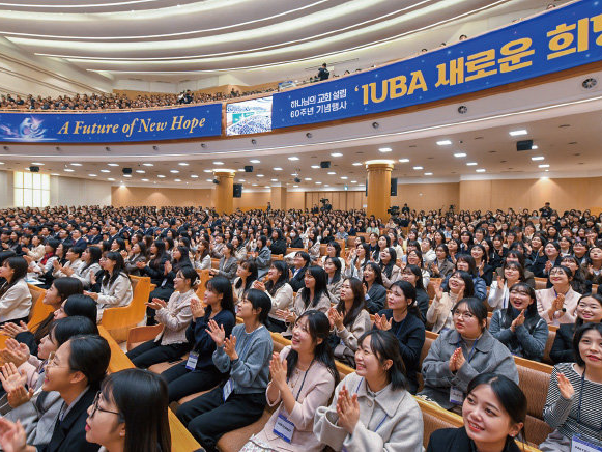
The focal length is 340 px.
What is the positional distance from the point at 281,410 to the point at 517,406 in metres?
1.23

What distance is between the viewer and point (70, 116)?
14.6m

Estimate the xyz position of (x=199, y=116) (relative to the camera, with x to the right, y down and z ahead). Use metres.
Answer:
(-3.93, -4.23, 13.25)

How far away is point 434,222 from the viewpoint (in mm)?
11758

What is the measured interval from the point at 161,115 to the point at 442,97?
10.8 meters

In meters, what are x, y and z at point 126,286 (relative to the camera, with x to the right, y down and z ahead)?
(-2.15, 0.75, 4.23)

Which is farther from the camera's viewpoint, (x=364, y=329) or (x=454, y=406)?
(x=364, y=329)

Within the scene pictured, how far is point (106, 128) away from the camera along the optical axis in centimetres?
1440

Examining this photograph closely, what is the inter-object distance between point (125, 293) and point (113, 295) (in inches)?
5.4

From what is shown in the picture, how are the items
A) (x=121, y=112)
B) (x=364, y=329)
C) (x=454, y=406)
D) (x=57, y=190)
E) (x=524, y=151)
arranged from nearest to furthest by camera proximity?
1. (x=454, y=406)
2. (x=364, y=329)
3. (x=524, y=151)
4. (x=121, y=112)
5. (x=57, y=190)

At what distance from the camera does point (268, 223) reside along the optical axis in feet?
39.3

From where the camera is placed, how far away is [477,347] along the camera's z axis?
2.11 m

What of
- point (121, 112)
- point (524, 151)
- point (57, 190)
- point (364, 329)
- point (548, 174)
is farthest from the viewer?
point (57, 190)

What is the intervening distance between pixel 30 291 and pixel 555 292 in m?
5.64

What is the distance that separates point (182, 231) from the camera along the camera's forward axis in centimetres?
955

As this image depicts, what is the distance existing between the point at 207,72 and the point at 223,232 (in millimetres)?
18477

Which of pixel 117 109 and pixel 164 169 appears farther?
pixel 164 169

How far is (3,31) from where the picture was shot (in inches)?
711

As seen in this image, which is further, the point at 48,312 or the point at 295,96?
the point at 295,96

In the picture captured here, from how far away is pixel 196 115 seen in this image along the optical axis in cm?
1329

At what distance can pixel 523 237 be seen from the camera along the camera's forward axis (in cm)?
793

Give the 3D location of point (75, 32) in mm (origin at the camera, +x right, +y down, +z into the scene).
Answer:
(-12306, -10519, 18625)

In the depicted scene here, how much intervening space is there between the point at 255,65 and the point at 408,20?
10.4 metres
